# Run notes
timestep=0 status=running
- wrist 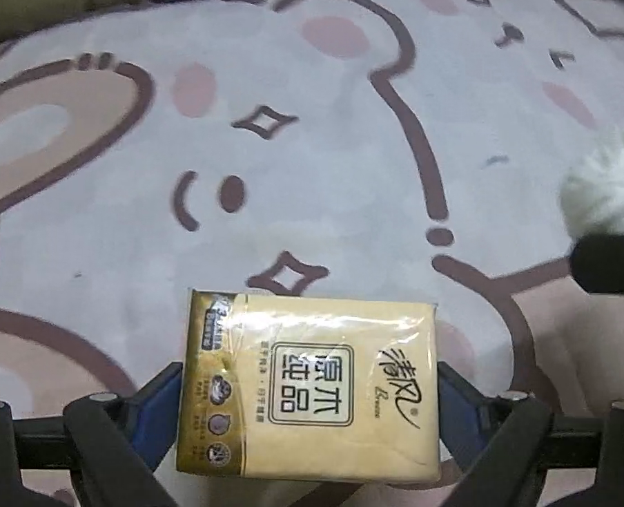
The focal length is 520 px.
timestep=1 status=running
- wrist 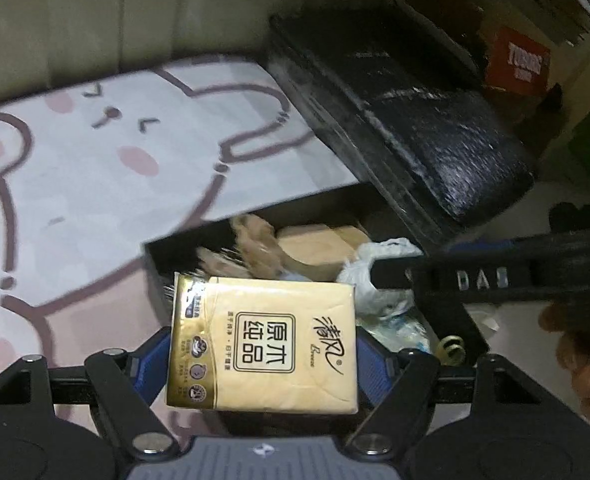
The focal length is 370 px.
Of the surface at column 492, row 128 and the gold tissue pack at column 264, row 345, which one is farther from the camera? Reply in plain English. Depth comparison of the gold tissue pack at column 264, row 345 and the surface at column 492, row 128: the farther is the surface at column 492, row 128.
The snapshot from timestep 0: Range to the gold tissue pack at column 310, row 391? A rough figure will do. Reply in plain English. The estimated depth of the gold tissue pack at column 310, row 391 from the camera is 5 inches.
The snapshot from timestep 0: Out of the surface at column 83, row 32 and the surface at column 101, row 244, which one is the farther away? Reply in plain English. Between the surface at column 83, row 32 and the surface at column 101, row 244, the one lying at greater depth is the surface at column 83, row 32.
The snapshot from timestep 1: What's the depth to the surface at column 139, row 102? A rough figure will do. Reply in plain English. From the look of it, the surface at column 139, row 102 is 15 inches from the camera.
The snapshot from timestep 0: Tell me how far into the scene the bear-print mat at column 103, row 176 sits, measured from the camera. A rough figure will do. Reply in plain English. The bear-print mat at column 103, row 176 is at a depth of 10 inches.
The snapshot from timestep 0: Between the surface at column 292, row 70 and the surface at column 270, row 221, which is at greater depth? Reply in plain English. Between the surface at column 292, row 70 and the surface at column 270, row 221, the greater distance from the camera belongs to the surface at column 292, row 70.
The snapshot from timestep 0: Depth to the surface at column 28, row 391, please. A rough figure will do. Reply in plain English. The distance from the camera to the surface at column 28, row 391 comes out to 8 inches.
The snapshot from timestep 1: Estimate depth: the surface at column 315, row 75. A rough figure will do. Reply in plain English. The range from the camera to the surface at column 315, row 75 is 15 inches.
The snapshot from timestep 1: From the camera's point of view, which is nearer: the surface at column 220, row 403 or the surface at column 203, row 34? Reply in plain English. Depth-wise, of the surface at column 220, row 403 and the surface at column 203, row 34, the nearer is the surface at column 220, row 403.
